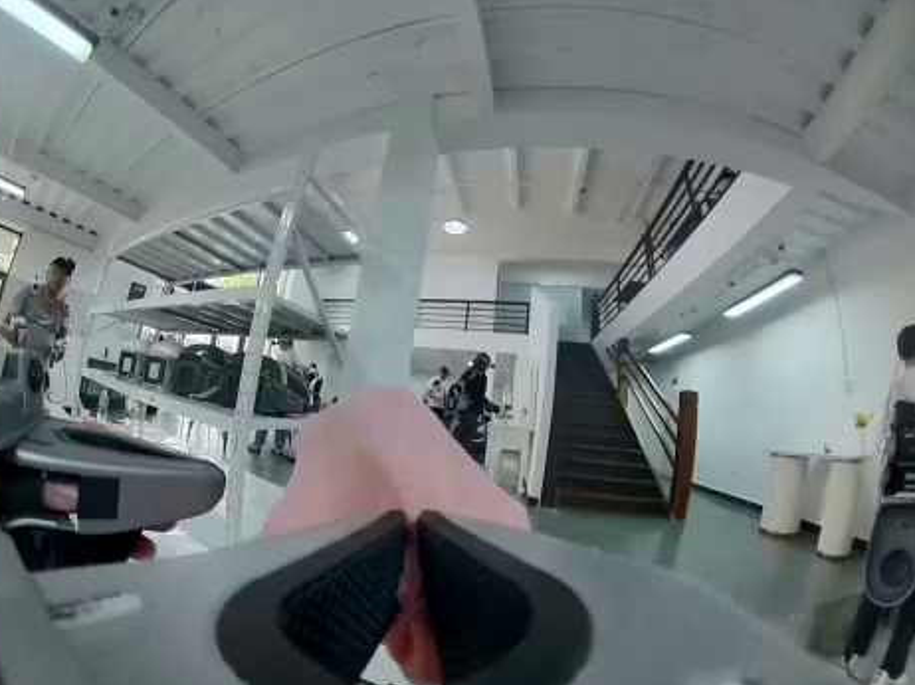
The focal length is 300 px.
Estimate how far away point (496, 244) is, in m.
6.171
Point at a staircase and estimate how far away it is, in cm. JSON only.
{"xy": [597, 468], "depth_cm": 292.7}
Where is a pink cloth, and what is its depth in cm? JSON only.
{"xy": [377, 454], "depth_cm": 12.0}
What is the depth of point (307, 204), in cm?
104.6
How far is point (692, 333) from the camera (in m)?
3.415
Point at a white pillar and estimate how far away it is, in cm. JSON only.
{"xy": [381, 337], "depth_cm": 122.8}
